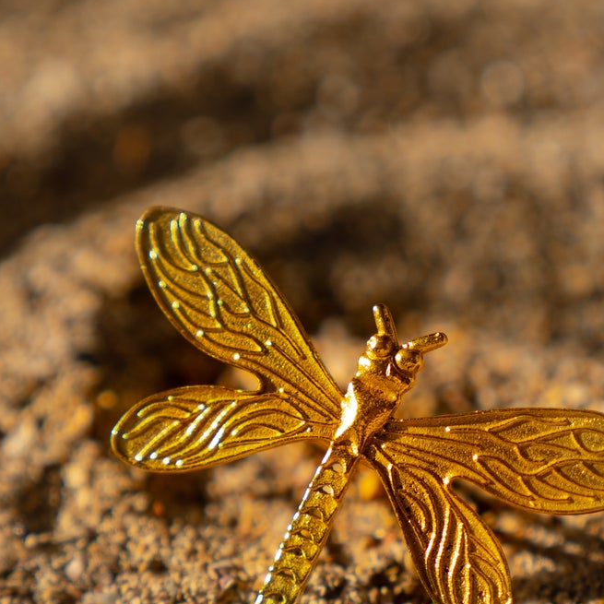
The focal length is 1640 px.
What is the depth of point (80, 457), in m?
0.094
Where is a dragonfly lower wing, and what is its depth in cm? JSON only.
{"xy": [207, 427], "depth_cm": 8.8}
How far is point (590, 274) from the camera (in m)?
0.108
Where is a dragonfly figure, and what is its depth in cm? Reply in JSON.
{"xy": [361, 431], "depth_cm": 8.7}
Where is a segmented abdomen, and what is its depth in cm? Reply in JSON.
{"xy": [295, 555], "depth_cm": 8.5}
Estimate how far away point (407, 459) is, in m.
0.088
